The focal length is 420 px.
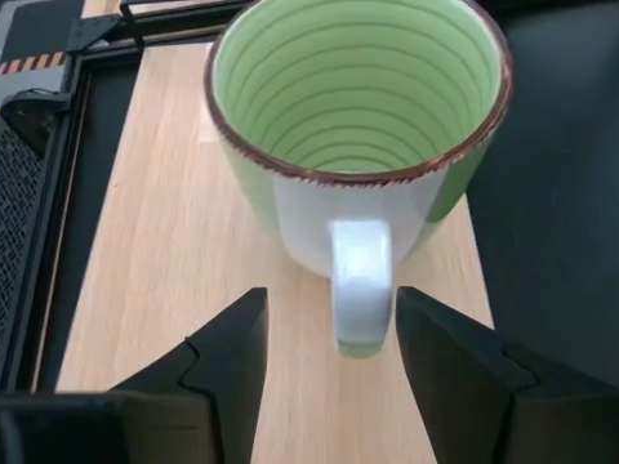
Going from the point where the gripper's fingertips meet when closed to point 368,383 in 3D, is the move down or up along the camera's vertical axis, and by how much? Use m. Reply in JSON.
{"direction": "down", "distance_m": 0.043}

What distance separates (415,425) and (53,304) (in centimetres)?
33.0

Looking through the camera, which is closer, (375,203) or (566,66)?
(375,203)

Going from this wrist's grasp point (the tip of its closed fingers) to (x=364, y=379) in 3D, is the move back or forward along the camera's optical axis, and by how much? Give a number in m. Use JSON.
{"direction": "forward", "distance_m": 0.066}

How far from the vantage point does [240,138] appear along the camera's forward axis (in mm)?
109

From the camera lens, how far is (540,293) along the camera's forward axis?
0.343 m

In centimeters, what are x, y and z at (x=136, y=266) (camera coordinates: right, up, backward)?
(-8.8, -1.7, -20.9)

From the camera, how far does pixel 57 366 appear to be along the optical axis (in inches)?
13.00

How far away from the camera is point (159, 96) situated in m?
0.263

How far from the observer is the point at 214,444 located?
0.059 m

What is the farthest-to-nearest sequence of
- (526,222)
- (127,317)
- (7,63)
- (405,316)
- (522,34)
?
(7,63) > (522,34) > (526,222) > (127,317) > (405,316)

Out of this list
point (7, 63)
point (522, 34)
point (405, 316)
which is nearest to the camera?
point (405, 316)

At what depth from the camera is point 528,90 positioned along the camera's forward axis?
0.453 meters

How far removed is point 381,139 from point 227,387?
13.0cm

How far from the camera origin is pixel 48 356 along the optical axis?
0.336m

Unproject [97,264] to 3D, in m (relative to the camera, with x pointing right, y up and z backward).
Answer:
(-0.109, -0.017, -0.211)

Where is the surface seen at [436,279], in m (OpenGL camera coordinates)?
(0.058, -0.022, -0.194)

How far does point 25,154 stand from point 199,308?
36.6 centimetres

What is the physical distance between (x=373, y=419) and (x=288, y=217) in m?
0.099

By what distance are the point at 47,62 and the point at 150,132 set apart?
74.80 inches

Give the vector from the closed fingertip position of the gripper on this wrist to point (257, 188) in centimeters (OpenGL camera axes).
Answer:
(-2.1, 3.2, -0.6)

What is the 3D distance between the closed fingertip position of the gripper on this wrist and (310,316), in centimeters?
8.3

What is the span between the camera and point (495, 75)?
0.386 ft

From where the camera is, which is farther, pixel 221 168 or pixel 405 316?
pixel 221 168

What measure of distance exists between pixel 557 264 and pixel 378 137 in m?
0.264

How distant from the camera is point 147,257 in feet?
0.691

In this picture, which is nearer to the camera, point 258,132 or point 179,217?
point 258,132
